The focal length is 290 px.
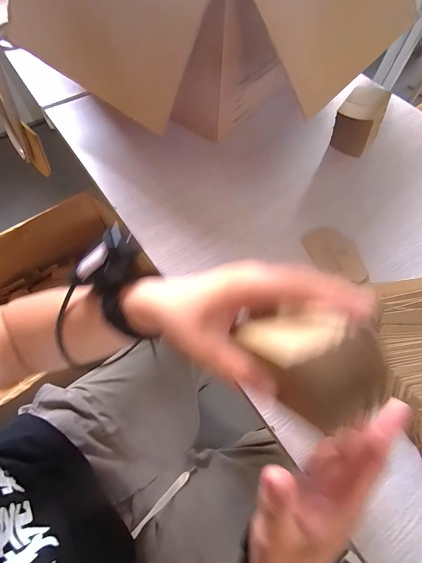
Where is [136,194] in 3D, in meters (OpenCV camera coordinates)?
(-0.118, -0.138, 0.452)

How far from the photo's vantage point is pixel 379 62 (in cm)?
147.6

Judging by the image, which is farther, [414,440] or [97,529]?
[97,529]

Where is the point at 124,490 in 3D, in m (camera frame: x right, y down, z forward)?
(-0.129, 0.310, 0.427)

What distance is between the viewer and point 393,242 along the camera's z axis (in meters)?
0.42

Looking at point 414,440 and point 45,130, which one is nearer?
point 414,440

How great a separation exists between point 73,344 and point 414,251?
46.9cm

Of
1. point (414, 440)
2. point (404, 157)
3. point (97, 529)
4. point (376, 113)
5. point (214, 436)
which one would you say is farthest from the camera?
point (214, 436)

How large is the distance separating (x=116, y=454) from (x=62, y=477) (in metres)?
0.08

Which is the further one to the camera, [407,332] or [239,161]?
[239,161]

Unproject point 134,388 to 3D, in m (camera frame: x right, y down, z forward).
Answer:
(-0.132, 0.184, 0.495)

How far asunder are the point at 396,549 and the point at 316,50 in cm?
71.1

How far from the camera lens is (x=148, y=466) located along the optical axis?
456mm

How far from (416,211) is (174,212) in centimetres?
37.8

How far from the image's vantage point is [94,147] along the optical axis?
19.32 inches

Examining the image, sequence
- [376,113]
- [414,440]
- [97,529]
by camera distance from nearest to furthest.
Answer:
1. [414,440]
2. [97,529]
3. [376,113]

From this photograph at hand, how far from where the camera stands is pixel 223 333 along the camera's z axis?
0.680 ft

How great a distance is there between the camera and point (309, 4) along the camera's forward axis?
445mm

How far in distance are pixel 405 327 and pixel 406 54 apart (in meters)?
1.71

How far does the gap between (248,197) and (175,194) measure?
0.12 metres

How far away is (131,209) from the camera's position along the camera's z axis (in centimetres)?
43.8

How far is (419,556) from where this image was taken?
0.865ft

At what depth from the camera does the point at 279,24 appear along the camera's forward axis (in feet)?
1.49
